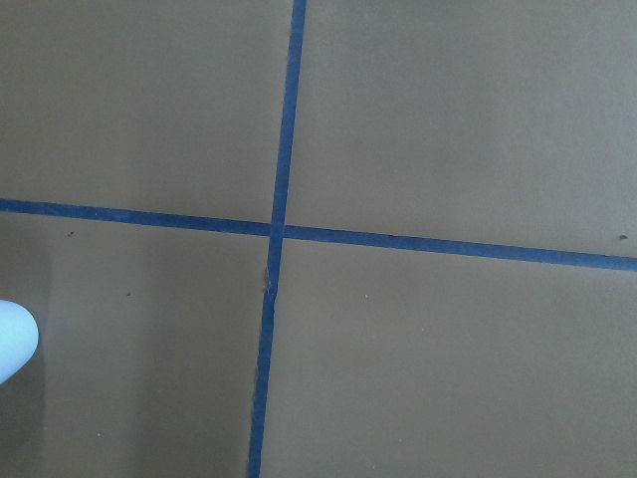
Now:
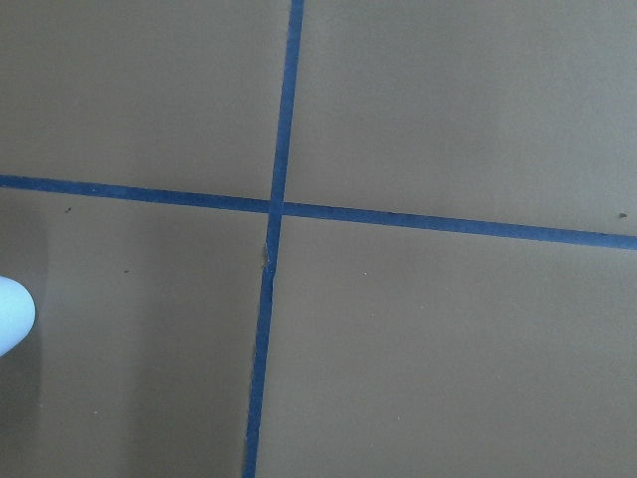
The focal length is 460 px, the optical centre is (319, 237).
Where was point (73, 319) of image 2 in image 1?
[76, 342]
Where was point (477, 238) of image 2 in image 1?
[477, 260]
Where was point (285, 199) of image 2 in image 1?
[286, 222]
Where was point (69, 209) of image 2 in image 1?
[71, 233]
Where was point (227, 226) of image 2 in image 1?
[228, 249]
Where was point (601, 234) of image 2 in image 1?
[602, 256]
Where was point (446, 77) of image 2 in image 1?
[446, 100]
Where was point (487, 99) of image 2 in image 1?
[487, 121]
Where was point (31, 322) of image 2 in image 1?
[34, 346]
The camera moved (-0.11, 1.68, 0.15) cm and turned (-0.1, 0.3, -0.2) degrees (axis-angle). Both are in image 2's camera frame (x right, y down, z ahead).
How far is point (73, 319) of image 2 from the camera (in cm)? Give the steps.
Match in image 1: (76, 342)
Lens distortion: small
Corrected for the turn = (76, 342) rotated by (0.1, -0.3, 0.2) degrees = (73, 341)
Disparity in y = 341 − 319 = 22 px
Pixels from centre = 341 − 237 = 104 px
Depth = (focal length × move down − pixels from centre × move ahead) ÷ disparity = (460 × 1.68 − 104 × 0.15) ÷ 22 = (772.8 − 15.6) ÷ 22 = 757.2 ÷ 22 = 34.4 cm
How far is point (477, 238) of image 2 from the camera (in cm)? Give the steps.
Match in image 1: (477, 260)
Lens distortion: small
Corrected for the turn = (477, 260) rotated by (0.1, -0.3, 0.2) degrees = (474, 260)
Disparity in y = 260 − 238 = 22 px
Pixels from centre = 260 − 237 = 23 px
Depth = (focal length × move down − pixels from centre × move ahead) ÷ disparity = (460 × 1.68 − 23 × 0.15) ÷ 22 = (772.8 − 3.45) ÷ 22 = 769.35 ÷ 22 = 35.0 cm
